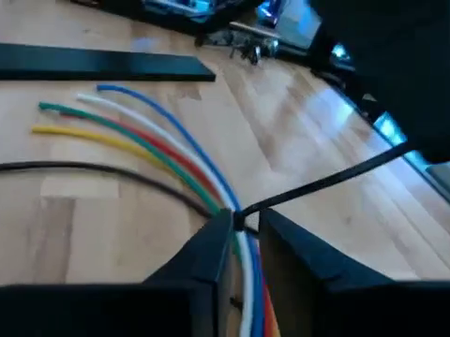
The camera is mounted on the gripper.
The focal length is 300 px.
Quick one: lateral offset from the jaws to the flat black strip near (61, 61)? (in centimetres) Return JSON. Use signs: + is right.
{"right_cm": -16.6}
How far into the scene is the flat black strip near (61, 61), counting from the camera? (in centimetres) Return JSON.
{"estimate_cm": 28.8}
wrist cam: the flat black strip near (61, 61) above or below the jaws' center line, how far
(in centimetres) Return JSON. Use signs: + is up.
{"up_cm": 5.6}
